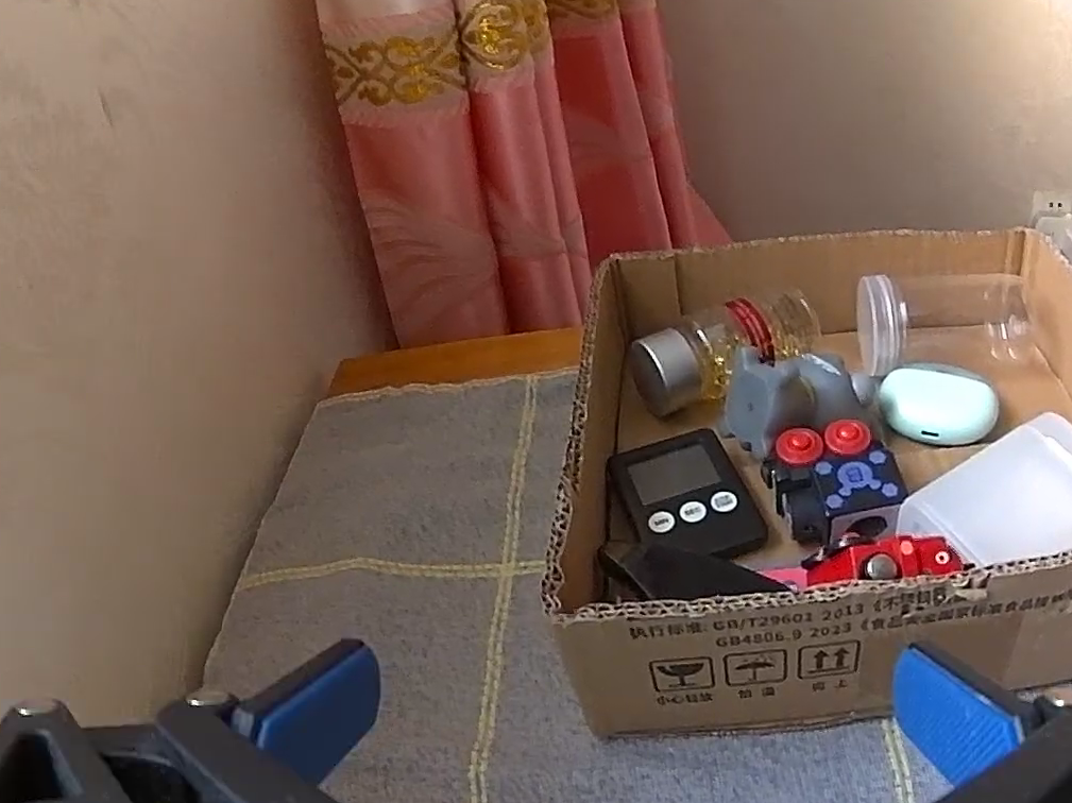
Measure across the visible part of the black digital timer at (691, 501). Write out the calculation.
Actual size ≈ 5.6 cm
Opposite edges: (621, 521), (745, 486)
Size in pixels = sqrt((745 - 621)^2 + (521 - 486)^2) = 129 px
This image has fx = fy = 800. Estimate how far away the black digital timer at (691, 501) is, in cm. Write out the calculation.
Distance from the camera = focal length * actual size / size in pixels = 800 * 5.6 / 129 = 34.7 cm
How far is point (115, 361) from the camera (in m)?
0.298
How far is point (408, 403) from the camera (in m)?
0.454
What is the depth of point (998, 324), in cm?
43.4
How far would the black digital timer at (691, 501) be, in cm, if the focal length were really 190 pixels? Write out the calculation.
Distance from the camera = focal length * actual size / size in pixels = 190 * 5.6 / 129 = 8.2 cm
